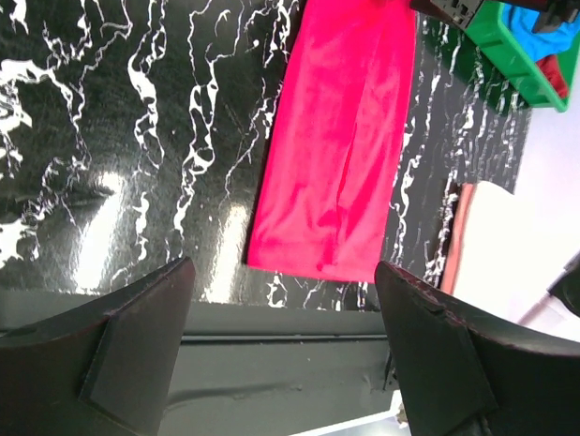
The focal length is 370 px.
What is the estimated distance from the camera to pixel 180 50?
30.9cm

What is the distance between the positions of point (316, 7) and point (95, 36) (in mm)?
218

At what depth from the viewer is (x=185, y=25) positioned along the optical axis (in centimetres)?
30.9

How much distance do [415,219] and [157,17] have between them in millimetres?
440

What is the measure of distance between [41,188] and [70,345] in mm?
244

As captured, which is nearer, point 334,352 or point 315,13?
point 315,13

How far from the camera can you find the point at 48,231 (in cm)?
26.7

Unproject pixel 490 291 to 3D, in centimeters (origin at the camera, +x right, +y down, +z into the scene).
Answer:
(38.0, 13.9, 68.7)

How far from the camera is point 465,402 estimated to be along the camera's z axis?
7.5 cm

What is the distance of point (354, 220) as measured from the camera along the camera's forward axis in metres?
0.452

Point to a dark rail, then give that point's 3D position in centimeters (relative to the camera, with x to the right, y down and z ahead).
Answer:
[269, 338], at (-2.4, 13.8, 41.8)

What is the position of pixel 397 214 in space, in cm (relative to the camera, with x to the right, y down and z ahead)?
(15.8, -0.5, 53.7)

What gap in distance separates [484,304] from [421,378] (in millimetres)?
678

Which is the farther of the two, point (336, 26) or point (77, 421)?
point (336, 26)

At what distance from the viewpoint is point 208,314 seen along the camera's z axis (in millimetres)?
363

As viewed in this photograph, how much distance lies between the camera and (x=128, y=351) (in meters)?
0.090

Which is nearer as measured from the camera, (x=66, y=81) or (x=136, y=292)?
(x=136, y=292)

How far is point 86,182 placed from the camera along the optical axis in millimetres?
279
